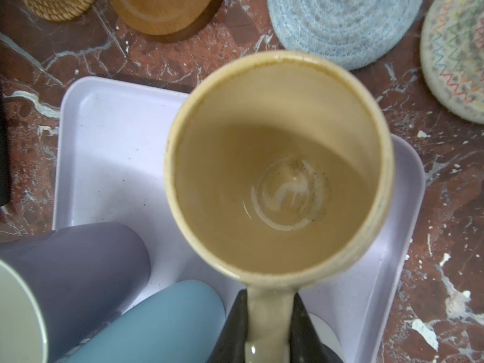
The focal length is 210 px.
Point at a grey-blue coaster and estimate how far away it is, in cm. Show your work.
Pixel: (348, 32)
Opposite edges: (276, 34), (403, 34)
Apparent size = 403 − 276 = 127 px
True size ≈ 9.0 cm
Depth = focal length × true size ÷ apparent size = 210 × 9.0 ÷ 127 = 14.9 cm
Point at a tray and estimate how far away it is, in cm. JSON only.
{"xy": [116, 116], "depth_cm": 19.1}
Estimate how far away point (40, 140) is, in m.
0.213
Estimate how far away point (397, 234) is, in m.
0.154
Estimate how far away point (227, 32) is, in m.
0.170
